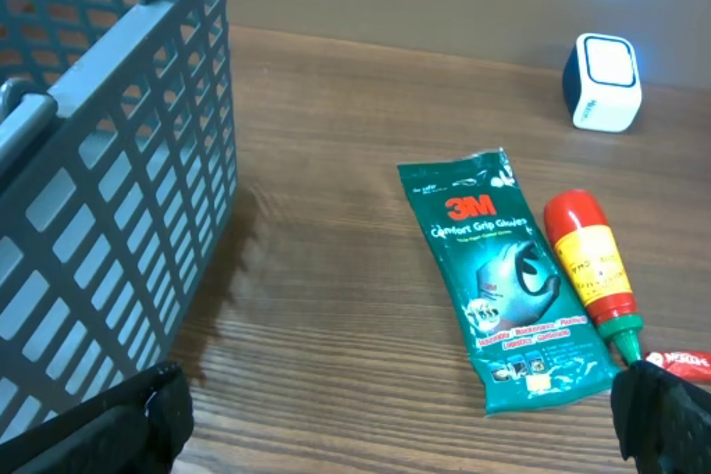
Could you say whether the green lid or the small red packet is closer to the end effector tips? Reply in plain English.
Answer: The fingertips lie closer to one of the green lid and the small red packet: the green lid.
How far do I need to slide sideways to line up with the teal pack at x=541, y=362, in centimetres? Reply in plain English.
Answer: To be in line with the teal pack, the fingertips should slide 11.4 cm right.
If we only count the gripper's forward direction, how far is the teal pack from the fingertips, in centimetres? Reply in plain English.
Answer: The teal pack lies ahead of the gripper tips, along the gripper axis, by 22.7 cm.
